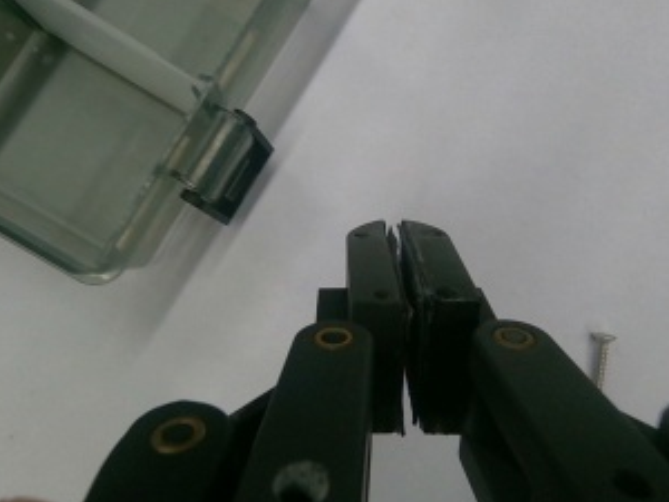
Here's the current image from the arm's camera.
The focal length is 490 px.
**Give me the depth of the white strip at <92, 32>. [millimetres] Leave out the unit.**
116

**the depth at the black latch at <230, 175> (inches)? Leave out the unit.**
5.0

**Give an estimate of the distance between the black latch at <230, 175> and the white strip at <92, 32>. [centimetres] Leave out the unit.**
4.6

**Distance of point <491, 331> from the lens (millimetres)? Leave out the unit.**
75

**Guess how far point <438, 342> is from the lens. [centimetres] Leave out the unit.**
7.9

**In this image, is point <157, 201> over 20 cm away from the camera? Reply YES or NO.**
NO.

